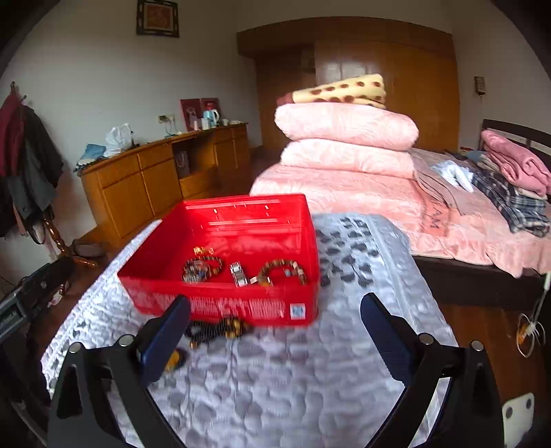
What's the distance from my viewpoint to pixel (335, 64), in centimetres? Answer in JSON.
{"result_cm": 236.9}

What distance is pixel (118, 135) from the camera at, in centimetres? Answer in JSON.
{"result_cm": 118.4}

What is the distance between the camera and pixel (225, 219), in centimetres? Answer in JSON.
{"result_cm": 40.9}

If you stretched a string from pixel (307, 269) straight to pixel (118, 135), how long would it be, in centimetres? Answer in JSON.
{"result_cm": 176.5}

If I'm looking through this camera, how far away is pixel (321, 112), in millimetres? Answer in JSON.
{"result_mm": 793}

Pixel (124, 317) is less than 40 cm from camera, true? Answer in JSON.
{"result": true}

